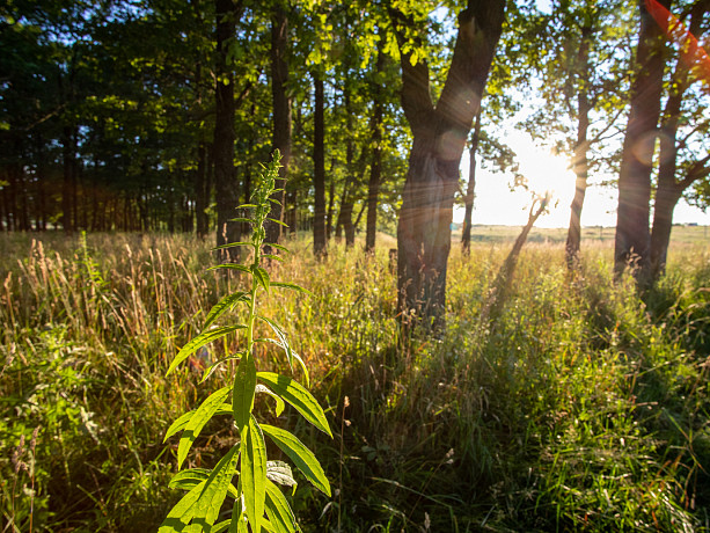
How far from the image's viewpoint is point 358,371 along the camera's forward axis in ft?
9.65

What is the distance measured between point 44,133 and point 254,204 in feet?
86.7

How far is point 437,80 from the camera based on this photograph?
294 inches

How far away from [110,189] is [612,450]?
31.8m

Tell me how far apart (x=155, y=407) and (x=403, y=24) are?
4.90 meters

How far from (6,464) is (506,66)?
7.27m

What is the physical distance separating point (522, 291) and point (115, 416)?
5171 mm

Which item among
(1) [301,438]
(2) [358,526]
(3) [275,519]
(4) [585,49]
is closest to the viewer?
(3) [275,519]

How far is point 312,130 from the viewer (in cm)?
1276

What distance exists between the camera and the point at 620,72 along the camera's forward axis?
6.17 metres

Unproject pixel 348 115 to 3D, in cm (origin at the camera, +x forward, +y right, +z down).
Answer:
(1067, -17, -477)

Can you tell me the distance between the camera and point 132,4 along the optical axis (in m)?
7.46

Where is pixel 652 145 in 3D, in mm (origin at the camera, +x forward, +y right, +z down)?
(6385, 6039, -2449)

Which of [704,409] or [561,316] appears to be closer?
[704,409]

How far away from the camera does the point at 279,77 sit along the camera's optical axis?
7.11m

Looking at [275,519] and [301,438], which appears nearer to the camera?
[275,519]

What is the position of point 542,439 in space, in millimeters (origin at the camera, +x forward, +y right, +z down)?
(2413, 1407, 1293)

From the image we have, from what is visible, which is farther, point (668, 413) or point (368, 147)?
point (368, 147)

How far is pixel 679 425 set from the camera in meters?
2.50

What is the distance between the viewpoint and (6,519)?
1.75 meters

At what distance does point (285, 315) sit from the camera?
328cm

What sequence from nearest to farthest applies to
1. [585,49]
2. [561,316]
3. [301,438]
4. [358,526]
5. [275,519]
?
[275,519], [358,526], [301,438], [561,316], [585,49]

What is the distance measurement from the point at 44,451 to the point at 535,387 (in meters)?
3.39
